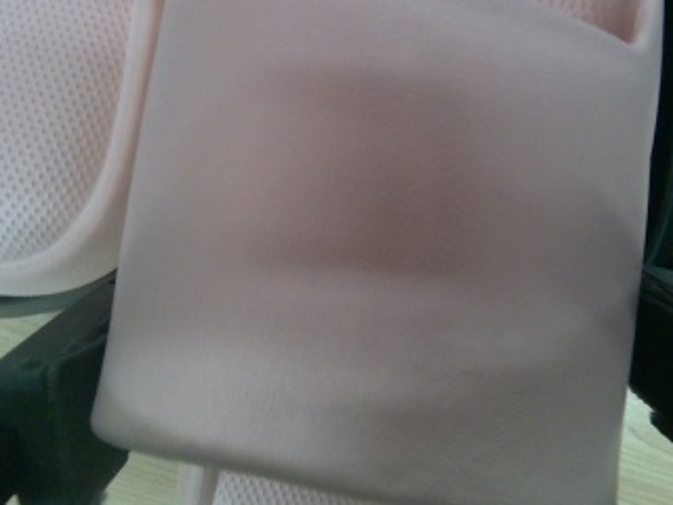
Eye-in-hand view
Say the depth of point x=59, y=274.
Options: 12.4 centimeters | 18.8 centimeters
12.4 centimeters
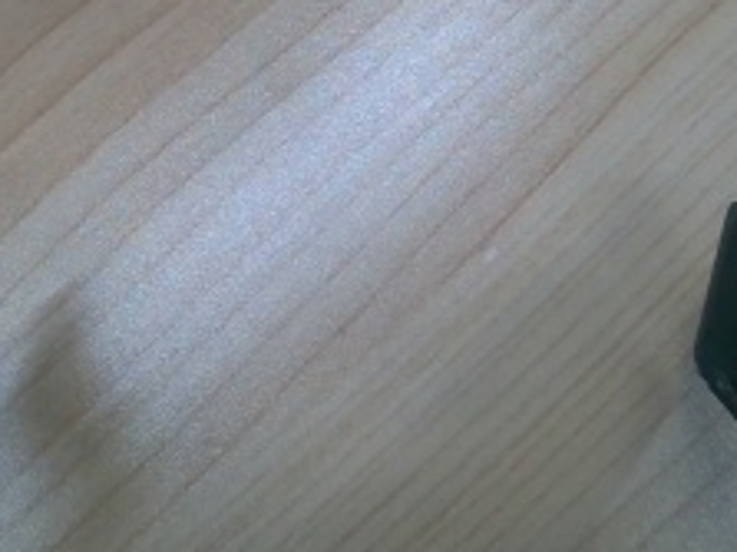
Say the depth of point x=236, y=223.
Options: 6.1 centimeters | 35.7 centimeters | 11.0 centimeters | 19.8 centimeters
11.0 centimeters
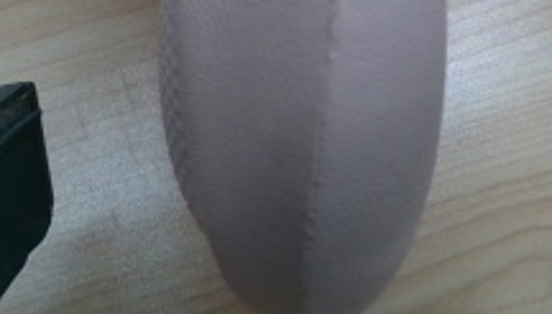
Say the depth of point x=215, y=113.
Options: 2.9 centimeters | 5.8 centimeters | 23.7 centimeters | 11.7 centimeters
5.8 centimeters
